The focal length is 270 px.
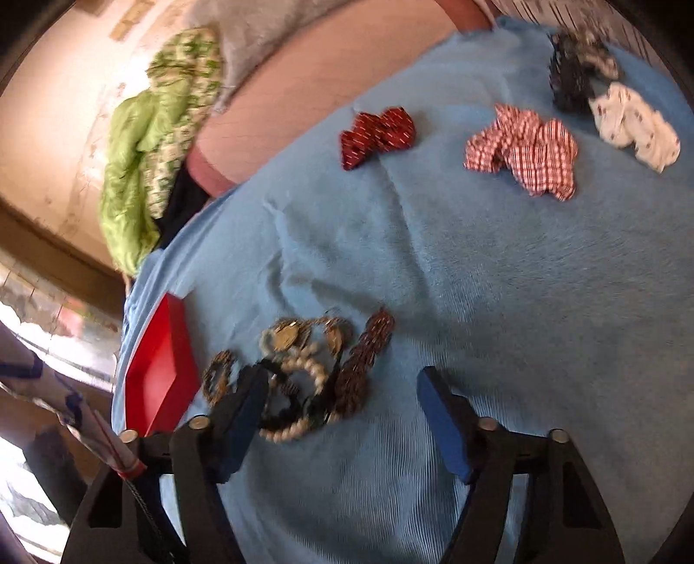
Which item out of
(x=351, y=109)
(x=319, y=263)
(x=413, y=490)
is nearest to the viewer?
(x=413, y=490)

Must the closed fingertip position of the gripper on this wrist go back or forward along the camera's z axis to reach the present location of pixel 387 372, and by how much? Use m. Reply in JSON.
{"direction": "forward", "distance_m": 0.019}

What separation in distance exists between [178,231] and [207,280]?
0.410 meters

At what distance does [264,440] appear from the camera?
6.95 inches

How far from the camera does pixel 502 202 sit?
0.479 feet

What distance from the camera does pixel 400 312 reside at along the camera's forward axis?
0.162 m

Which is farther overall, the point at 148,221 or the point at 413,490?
the point at 148,221

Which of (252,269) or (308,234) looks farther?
(252,269)

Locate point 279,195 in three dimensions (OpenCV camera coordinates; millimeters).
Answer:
(-91, -148, 353)

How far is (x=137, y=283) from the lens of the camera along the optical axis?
0.667 m

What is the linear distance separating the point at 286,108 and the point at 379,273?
0.466 m

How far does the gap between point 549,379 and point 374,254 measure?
0.481ft

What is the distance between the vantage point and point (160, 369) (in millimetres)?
370

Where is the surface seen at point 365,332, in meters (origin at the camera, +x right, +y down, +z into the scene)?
(0.013, 0.018, 0.151)

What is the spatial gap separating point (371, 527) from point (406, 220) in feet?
0.679

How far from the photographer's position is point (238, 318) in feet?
0.906

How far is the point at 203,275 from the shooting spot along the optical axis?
16.11 inches

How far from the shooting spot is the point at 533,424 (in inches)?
3.38

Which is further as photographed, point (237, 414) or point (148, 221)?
point (148, 221)

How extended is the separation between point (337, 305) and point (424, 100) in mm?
281

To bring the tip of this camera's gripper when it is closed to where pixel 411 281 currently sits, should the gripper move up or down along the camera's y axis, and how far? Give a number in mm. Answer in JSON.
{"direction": "up", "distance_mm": 48}

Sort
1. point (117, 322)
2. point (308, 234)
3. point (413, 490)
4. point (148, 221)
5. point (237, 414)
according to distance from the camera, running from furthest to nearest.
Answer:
point (117, 322) → point (148, 221) → point (308, 234) → point (413, 490) → point (237, 414)

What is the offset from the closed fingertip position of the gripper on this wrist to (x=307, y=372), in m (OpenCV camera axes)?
(-0.026, 0.016, 0.055)

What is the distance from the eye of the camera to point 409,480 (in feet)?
0.358

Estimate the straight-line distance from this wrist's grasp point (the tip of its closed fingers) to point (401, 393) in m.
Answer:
0.035

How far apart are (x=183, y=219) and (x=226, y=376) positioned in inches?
24.57

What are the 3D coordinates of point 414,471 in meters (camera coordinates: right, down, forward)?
(0.036, 0.086, 0.110)
